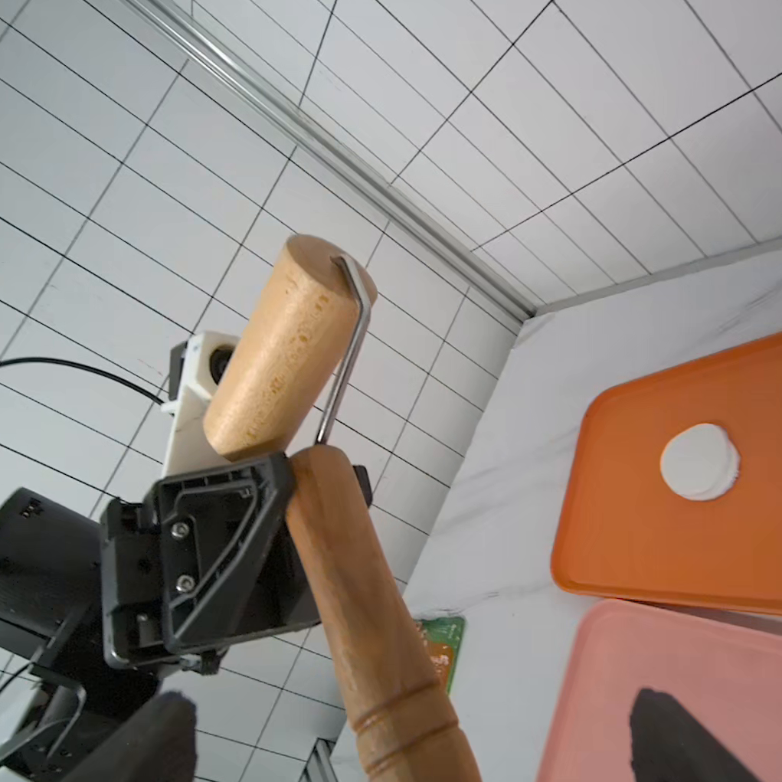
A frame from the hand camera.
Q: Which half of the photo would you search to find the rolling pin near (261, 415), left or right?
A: left
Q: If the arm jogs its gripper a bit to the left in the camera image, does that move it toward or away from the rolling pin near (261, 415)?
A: toward
